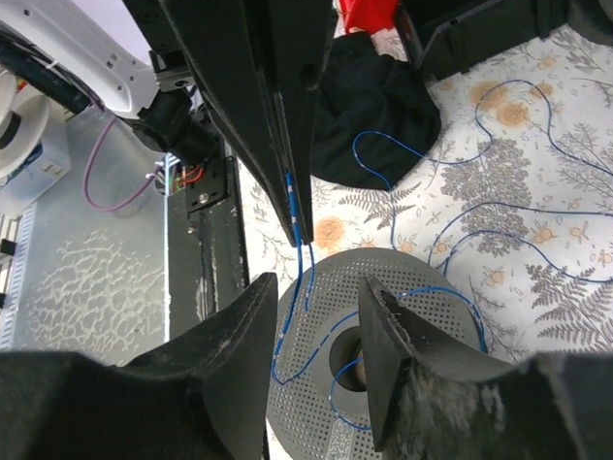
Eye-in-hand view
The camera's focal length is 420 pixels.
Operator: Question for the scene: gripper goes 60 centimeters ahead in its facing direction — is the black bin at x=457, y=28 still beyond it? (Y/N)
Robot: N.
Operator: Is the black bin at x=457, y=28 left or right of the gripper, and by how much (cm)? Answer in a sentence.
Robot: Laterally, the black bin at x=457, y=28 lies away from the gripper tips by 14.4 centimeters to the right.
